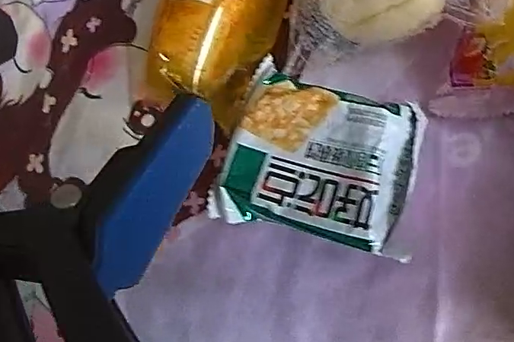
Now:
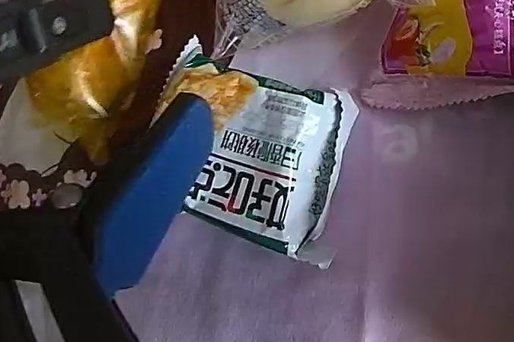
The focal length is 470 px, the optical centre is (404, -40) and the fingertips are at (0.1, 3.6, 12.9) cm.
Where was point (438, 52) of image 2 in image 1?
[503, 66]
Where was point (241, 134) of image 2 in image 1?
[325, 144]
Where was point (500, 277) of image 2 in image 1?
out of view
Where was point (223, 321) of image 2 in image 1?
[299, 317]
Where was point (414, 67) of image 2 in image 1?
[480, 80]
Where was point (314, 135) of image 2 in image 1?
[394, 143]
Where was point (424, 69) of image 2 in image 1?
[489, 82]
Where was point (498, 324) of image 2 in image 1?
out of view
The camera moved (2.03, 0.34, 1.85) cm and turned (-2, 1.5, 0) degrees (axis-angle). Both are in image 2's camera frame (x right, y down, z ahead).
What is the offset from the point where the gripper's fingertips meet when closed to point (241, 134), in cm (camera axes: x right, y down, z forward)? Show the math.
In image 1: (325, 144)
Lens distortion: too large to triangulate
Depth by eye ≈ 13.5 cm
Right of the camera ≈ -5.1 cm
Down from the camera ≈ 5.5 cm
From the fingertips = (right, down, depth) − fingertips = (-5.1, 5.5, 13.5) − (0.1, 3.6, 12.9) = (-5.2, 1.9, 0.6) cm
Between the fingers? no
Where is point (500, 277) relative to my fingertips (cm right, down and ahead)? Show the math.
In image 1: out of view, so can't triangulate
Depth by eye ≈ 11.9 cm
Right of the camera ≈ 3.0 cm
Down from the camera ≈ 9.9 cm
From the fingertips = (right, down, depth) − fingertips = (3.0, 9.9, 11.9) − (0.1, 3.6, 12.9) = (2.9, 6.3, -1.0) cm
Between the fingers? no
